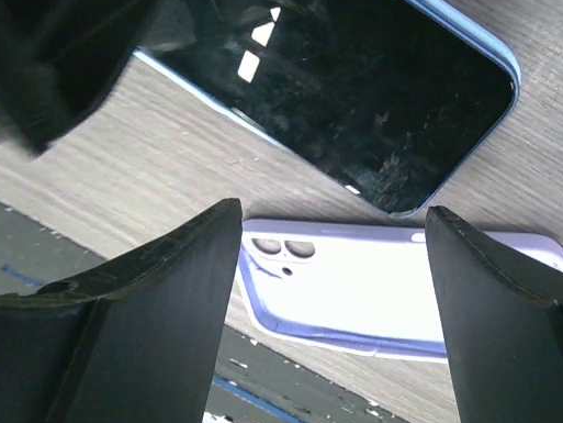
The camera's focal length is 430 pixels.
| the phone @ (297,33) lateral displacement | Left: 0.011 m. |
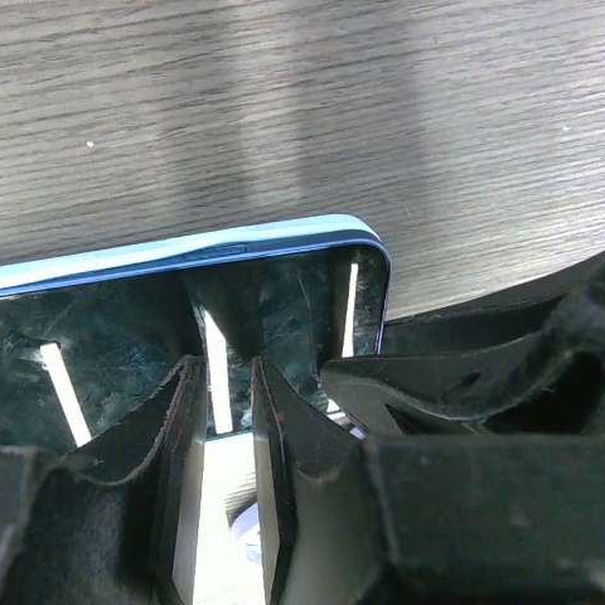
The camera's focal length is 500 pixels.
| the phone @ (39,352) lateral displacement | Left: 0.053 m. |
